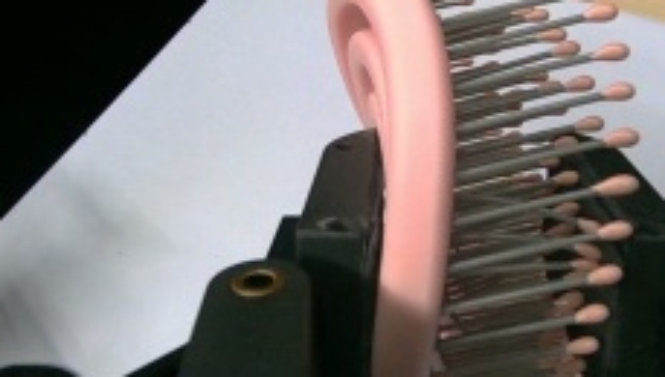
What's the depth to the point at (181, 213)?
0.43 m
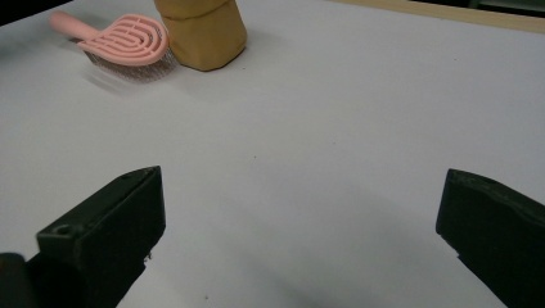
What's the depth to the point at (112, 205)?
0.06 m
